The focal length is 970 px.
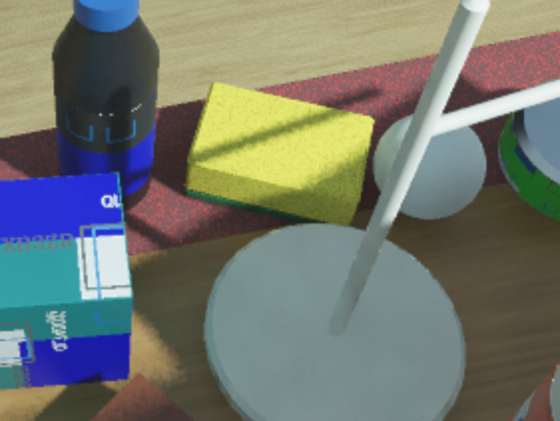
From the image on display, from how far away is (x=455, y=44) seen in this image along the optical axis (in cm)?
31.9

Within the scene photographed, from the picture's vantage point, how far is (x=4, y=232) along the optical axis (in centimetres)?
40.9

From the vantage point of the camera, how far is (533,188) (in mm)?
552

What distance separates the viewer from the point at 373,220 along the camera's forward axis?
0.406 m

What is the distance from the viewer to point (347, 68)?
59.26 inches

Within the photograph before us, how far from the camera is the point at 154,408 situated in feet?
1.402

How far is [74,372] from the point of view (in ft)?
1.485

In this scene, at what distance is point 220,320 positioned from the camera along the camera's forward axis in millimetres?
481
